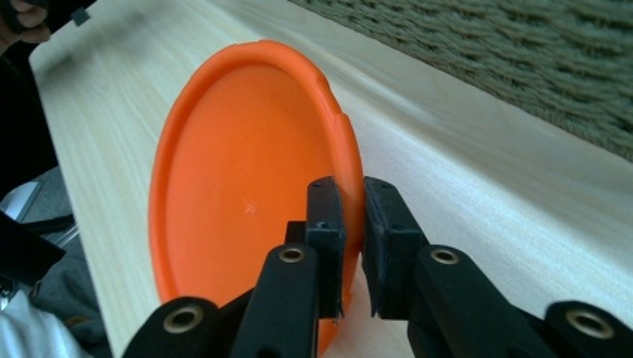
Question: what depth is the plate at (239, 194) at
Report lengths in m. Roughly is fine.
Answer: About 0.17 m

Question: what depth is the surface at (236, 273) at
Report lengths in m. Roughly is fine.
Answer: About 0.16 m

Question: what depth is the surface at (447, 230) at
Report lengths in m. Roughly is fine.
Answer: About 0.15 m

